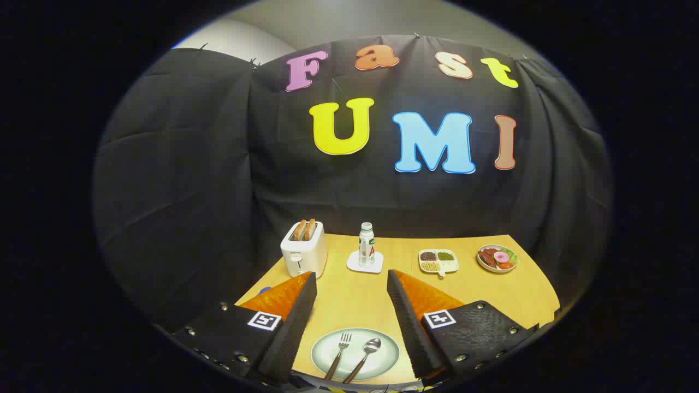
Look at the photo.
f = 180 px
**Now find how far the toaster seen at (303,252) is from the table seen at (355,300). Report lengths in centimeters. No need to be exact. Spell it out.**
Twenty-two centimetres

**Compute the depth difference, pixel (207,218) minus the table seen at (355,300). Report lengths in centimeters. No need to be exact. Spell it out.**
Fifteen centimetres

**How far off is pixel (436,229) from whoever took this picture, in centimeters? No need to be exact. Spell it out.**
Seventy-eight centimetres

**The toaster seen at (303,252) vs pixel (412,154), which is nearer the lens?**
The toaster seen at (303,252)

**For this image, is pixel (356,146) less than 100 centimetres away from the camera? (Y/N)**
Y

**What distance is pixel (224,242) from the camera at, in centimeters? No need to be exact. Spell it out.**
Sixty-eight centimetres

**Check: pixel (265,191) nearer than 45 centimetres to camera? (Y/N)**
N

